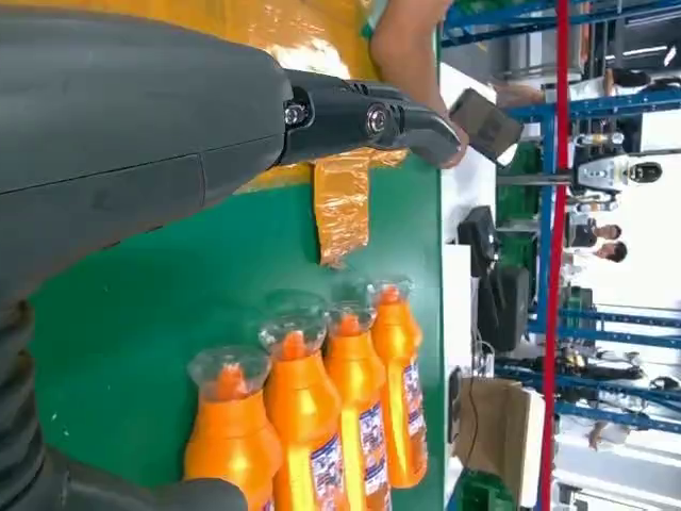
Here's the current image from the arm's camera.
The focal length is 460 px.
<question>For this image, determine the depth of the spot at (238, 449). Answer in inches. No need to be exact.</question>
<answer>about 13 in</answer>
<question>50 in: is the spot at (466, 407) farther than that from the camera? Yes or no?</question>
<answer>no</answer>
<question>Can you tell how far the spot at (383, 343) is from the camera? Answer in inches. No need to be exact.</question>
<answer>about 23 in</answer>
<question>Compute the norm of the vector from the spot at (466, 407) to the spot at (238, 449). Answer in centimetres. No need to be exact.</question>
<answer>about 82 cm</answer>
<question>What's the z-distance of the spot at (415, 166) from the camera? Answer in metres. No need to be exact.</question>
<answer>about 0.76 m</answer>
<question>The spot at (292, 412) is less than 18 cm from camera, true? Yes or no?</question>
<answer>no</answer>
